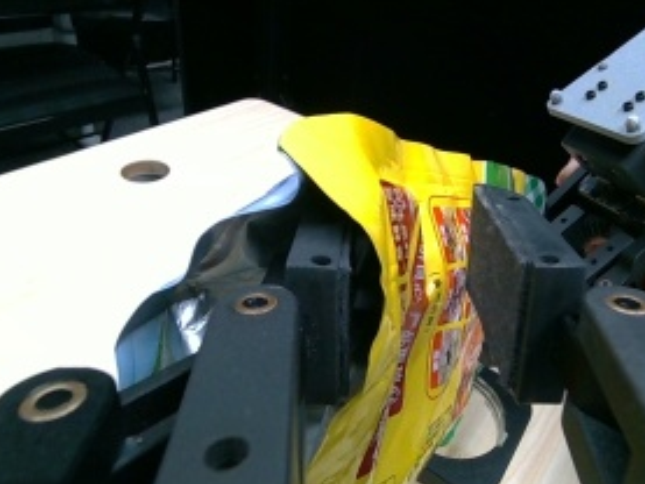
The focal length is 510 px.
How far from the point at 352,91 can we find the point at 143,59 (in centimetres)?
53.3

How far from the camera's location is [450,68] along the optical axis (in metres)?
1.050

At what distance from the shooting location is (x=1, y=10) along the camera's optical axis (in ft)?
3.599

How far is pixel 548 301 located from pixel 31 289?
424mm

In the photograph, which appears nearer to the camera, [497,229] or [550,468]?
[497,229]

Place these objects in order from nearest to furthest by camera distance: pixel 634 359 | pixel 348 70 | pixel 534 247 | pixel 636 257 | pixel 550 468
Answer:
pixel 634 359 → pixel 534 247 → pixel 636 257 → pixel 550 468 → pixel 348 70

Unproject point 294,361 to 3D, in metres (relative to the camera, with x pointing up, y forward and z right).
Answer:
(-0.015, 0.064, -0.003)

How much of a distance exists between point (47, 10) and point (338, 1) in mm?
644

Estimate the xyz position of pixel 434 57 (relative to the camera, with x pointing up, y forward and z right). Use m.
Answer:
(0.404, 1.070, 0.244)

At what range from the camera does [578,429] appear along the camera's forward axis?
0.232 feet

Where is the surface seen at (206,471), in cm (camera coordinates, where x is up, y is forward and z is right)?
(-2.2, 5.0, -1.1)

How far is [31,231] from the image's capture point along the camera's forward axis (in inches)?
18.64

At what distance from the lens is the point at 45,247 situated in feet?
1.494

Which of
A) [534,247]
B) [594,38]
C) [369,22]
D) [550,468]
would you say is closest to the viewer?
[534,247]

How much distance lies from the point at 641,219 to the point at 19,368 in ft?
1.247

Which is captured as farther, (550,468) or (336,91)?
(336,91)

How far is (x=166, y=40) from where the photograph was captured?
6.192 feet

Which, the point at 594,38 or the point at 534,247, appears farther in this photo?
the point at 594,38

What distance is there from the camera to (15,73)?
128.4 centimetres

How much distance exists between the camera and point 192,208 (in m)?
0.521

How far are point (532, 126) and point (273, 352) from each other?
102.2 cm

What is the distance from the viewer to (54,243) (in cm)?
46.2

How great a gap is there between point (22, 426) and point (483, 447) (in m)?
0.234
